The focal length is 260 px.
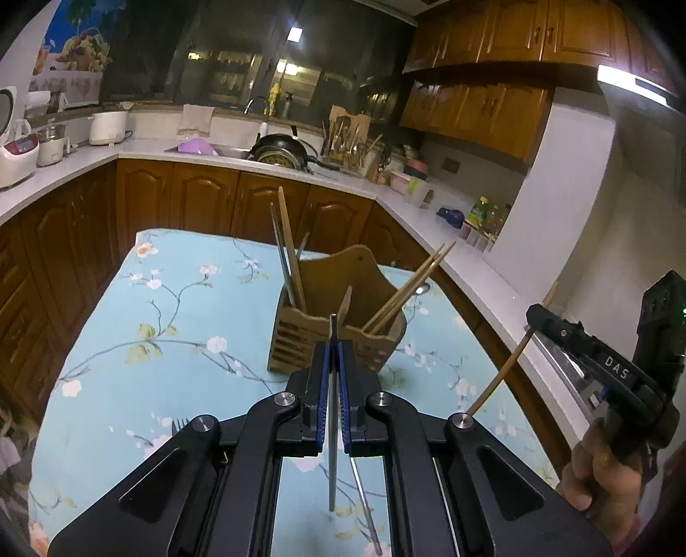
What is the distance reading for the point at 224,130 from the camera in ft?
4.742

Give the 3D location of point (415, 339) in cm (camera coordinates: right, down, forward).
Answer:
(16.9, 11.5, 49.8)

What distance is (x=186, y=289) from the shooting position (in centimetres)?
41.8

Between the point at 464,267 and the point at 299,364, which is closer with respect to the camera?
the point at 299,364

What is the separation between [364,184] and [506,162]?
86.9cm

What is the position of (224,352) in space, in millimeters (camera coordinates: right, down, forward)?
(-149, 100, 343)

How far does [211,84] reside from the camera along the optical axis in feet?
4.382

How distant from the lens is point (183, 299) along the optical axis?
1.304 ft

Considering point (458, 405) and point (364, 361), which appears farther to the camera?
point (458, 405)

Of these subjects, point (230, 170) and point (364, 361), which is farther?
point (230, 170)

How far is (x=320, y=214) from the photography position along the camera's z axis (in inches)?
53.67

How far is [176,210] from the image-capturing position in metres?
1.178

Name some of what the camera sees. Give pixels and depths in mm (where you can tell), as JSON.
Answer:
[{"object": "thin metal chopstick", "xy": [332, 471]}, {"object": "fork", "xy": [180, 424]}, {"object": "sink", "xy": [232, 150], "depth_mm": 1441}, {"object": "wooden utensil holder", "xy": [330, 274], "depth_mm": 333}, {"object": "blue floral tablecloth", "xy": [172, 326], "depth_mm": 344}]

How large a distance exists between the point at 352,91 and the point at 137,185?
5.144 ft

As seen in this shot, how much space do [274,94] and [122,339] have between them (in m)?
1.677

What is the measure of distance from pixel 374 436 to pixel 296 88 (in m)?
2.022

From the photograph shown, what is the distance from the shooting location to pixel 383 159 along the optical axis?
1.567m

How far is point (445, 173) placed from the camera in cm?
161.6
